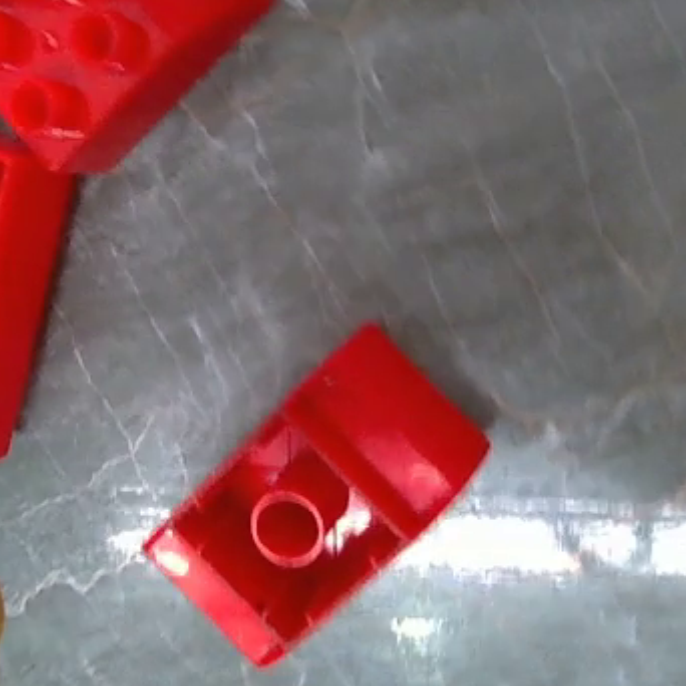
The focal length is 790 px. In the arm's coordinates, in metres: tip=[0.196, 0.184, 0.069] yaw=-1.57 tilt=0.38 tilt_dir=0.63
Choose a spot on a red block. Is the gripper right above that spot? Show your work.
Red block: at (362, 458)
Spot straight below the gripper: (427, 496)
Offset right in the image: about -0.011 m
Offset up in the image: about 0.006 m
Image right, in the arm's axes = (cos(yaw), sin(yaw)) = (cos(-1.57), sin(-1.57)) = (0.001, -1.000)
Image up, in the arm's axes = (-sin(yaw), cos(yaw)) = (1.000, 0.001)
Move = offset right * image right + offset up * image up = -0.011 * (0.001, -1.000) + 0.006 * (1.000, 0.001) = (0.006, 0.011) m
New position = tip + move = (0.196, 0.184) + (0.006, 0.011) = (0.202, 0.195) m
Length of the move = sqrt(0.006^2 + 0.011^2) = 0.013 m
Lined up (within 0.02 m)? 0.013 < 0.02, so yes
